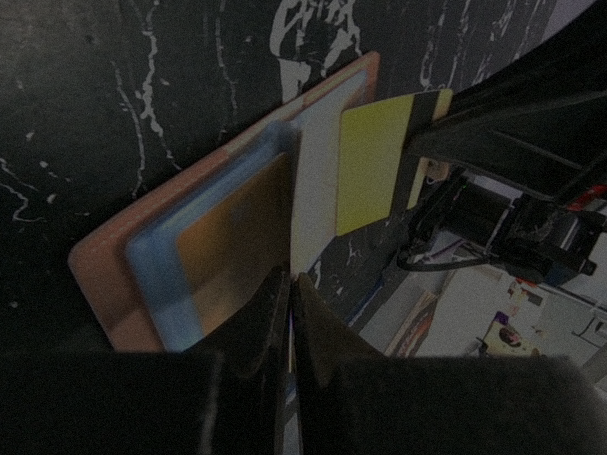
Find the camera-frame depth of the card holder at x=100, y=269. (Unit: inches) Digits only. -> 4.5
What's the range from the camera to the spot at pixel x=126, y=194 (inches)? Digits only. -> 4.7
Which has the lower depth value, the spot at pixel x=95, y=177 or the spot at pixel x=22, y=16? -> spot at pixel x=22, y=16
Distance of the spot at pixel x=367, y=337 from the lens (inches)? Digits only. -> 19.7
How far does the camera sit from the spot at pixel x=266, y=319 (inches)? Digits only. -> 3.8
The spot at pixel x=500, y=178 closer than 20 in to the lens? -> Yes.
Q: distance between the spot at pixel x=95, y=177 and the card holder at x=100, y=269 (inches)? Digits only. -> 1.0
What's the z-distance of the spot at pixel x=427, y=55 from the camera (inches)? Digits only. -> 10.2
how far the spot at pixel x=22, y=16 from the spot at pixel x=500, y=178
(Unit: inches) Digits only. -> 8.0
